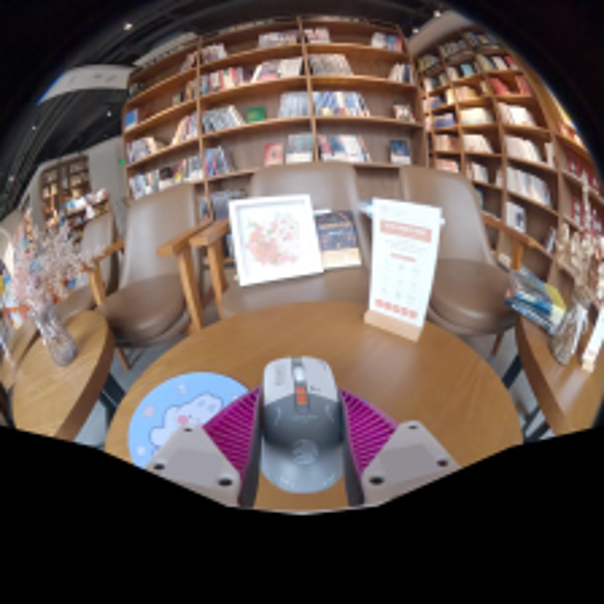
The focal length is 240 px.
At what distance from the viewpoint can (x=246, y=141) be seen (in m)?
1.632

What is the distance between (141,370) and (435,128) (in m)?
4.185

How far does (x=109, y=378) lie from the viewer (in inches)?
17.49

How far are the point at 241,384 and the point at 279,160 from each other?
185.9 cm

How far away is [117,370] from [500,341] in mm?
2111

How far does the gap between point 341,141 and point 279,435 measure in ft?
5.942

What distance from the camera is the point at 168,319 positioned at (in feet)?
2.265

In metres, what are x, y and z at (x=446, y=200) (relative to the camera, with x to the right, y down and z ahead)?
(0.642, -0.445, 0.835)

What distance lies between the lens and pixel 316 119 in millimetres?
1339

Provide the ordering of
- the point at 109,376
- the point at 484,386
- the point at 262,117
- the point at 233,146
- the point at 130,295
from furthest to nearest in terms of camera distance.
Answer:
1. the point at 233,146
2. the point at 262,117
3. the point at 130,295
4. the point at 109,376
5. the point at 484,386

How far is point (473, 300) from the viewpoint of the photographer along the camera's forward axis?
601 millimetres

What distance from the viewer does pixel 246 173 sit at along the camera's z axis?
5.693 feet

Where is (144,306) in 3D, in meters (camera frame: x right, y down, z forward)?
(-0.574, 0.019, 0.720)

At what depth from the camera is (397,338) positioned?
1.218ft

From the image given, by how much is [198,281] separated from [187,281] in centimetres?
15.0

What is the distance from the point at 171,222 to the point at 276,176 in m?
0.519

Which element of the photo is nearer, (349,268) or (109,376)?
(109,376)

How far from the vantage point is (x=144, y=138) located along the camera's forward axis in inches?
51.52

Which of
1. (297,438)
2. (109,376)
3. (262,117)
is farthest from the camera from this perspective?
(262,117)

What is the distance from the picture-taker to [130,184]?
1535 mm

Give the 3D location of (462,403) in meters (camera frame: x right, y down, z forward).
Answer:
(0.218, 0.139, 0.241)

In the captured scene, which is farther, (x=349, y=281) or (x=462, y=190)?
(x=462, y=190)

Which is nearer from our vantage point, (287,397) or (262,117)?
(287,397)
